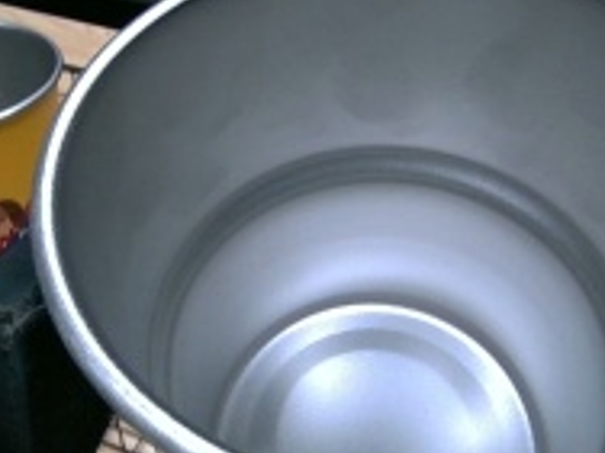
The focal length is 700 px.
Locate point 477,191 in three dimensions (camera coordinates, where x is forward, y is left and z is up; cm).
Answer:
(11.2, -2.8, 0.6)

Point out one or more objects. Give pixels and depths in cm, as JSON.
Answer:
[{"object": "steel cup", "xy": [423, 268], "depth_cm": 12.5}]

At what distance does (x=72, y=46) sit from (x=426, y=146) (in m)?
0.46

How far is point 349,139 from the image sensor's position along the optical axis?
4.31 inches

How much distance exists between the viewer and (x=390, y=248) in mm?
124

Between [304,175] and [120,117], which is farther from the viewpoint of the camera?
[304,175]

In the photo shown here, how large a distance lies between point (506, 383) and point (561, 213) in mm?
34

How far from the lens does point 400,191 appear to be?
0.12 m

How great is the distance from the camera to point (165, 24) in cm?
8.3

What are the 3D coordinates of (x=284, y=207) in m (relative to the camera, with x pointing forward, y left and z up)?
(0.114, 0.003, 0.003)

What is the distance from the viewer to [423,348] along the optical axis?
12.6 centimetres

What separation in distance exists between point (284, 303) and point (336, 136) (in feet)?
0.11

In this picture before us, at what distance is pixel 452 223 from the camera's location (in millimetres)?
118

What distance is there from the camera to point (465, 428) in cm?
11.4

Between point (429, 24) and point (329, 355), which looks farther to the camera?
point (329, 355)

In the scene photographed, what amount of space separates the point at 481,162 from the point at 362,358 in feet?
0.14

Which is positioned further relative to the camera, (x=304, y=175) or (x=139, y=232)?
(x=304, y=175)

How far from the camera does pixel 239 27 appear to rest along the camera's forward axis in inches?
3.52
